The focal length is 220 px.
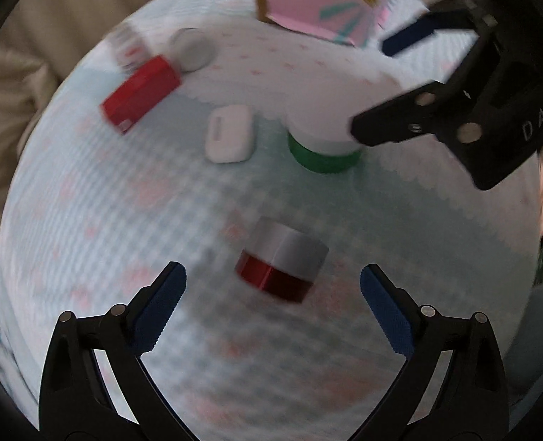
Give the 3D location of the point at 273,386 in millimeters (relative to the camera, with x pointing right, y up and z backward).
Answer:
(2, -133, -137)

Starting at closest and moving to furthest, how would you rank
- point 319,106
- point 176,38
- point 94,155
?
point 319,106
point 176,38
point 94,155

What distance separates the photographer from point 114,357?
0.146 feet

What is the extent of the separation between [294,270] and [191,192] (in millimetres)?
113

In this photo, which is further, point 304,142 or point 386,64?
point 386,64

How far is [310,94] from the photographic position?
0.138 m

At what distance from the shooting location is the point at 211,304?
15.7 centimetres

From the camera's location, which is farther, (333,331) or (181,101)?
(181,101)

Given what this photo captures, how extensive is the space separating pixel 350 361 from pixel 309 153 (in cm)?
16.5

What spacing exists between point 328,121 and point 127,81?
0.770 ft

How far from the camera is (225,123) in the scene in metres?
0.177

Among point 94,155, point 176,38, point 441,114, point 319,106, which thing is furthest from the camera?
point 94,155

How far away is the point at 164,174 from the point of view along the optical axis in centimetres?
18.7

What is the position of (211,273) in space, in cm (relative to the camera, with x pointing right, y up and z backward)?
(-4.7, -4.2, -16.2)

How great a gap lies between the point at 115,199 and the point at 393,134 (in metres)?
0.249

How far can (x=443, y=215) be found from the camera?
151 mm

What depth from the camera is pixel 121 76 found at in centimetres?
24.4

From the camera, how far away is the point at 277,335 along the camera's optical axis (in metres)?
0.147

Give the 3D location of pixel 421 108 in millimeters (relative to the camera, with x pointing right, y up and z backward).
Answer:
(61, 45, -64)

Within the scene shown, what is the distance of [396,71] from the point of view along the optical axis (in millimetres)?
185

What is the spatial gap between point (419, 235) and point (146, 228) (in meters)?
0.240

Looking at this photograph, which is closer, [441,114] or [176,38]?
[441,114]

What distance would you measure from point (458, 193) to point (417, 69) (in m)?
0.175
